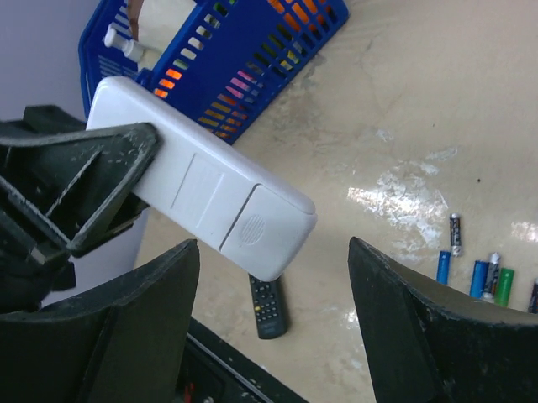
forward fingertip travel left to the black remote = 11 cm
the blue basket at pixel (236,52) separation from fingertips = 36 cm
